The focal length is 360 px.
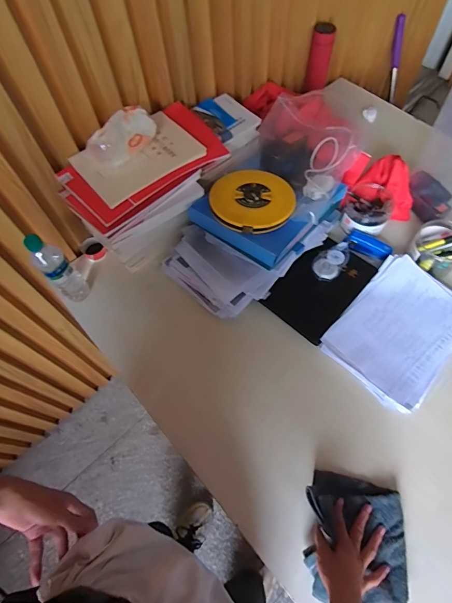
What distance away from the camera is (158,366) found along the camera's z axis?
2.683 ft

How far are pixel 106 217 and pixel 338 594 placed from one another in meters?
0.727

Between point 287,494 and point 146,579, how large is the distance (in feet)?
0.996

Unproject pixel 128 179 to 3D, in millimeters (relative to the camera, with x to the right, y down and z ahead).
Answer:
(-199, -248, 729)

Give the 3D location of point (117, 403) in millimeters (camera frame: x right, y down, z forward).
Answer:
(-467, 440, 1537)

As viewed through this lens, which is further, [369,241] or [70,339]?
[70,339]

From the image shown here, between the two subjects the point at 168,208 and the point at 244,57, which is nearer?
the point at 168,208

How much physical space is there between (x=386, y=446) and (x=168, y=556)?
0.451m

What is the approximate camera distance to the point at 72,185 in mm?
738

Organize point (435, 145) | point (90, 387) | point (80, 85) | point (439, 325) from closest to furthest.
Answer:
point (80, 85), point (439, 325), point (435, 145), point (90, 387)

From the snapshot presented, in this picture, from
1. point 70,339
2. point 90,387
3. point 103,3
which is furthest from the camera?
point 90,387

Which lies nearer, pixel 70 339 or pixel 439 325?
pixel 439 325

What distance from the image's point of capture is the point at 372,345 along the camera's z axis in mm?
793

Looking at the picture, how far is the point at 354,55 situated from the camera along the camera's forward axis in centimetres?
131.8

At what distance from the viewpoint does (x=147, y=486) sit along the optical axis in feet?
4.558

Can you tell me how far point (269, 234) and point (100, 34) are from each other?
482mm

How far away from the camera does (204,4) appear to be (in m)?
0.756

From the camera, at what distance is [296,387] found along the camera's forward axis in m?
0.768

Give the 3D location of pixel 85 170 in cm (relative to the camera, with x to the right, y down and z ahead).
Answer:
(-28.1, -26.0, 71.4)

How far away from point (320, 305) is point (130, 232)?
1.495 feet

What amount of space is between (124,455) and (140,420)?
0.145 m

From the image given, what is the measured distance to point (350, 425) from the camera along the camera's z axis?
2.370ft

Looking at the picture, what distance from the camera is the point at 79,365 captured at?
136.8cm
